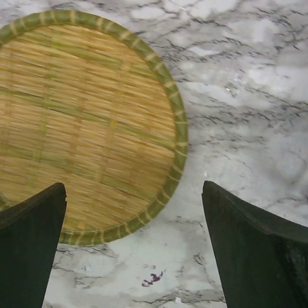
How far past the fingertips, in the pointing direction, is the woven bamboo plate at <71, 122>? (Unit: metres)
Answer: around 0.068 metres
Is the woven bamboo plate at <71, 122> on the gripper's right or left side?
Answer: left
